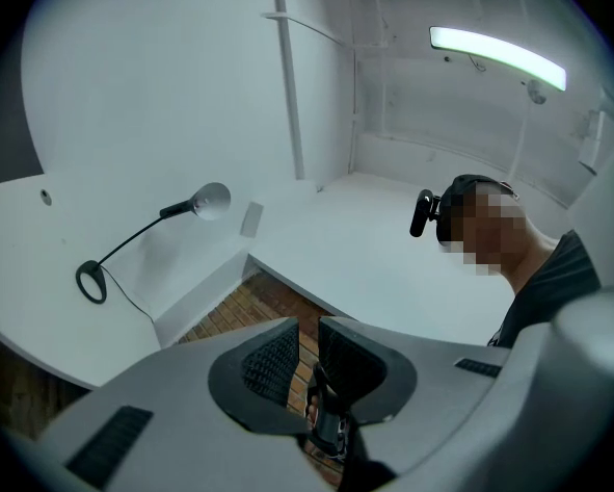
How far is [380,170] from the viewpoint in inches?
60.49

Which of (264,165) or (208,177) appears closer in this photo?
(208,177)

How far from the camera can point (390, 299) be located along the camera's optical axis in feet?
1.990

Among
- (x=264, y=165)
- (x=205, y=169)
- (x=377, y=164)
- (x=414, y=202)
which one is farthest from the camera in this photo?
(x=377, y=164)

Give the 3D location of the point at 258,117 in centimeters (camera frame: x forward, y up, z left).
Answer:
(71.4, 73.6, 27.9)

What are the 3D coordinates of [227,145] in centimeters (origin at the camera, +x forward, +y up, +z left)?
(66.3, 51.6, 41.1)

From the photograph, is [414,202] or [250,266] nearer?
[250,266]

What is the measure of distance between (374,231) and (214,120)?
106.5cm

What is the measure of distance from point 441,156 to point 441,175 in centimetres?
18.3

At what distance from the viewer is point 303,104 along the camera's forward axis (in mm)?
834

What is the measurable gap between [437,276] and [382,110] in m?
1.584

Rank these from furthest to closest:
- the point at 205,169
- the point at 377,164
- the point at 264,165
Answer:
the point at 377,164 > the point at 264,165 > the point at 205,169

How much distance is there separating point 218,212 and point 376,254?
76.5 centimetres

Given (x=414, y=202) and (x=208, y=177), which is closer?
(x=208, y=177)

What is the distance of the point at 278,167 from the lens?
99.3 cm

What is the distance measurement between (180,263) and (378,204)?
138.6cm

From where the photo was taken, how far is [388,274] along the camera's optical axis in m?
0.696

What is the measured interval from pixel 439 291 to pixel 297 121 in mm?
1282

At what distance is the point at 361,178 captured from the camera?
1568mm

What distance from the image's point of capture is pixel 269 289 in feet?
2.795

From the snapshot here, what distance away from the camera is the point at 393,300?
1.974ft

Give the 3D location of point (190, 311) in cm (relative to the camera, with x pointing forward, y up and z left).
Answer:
(67.2, -34.6, 60.1)

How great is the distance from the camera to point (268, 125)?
0.789 meters
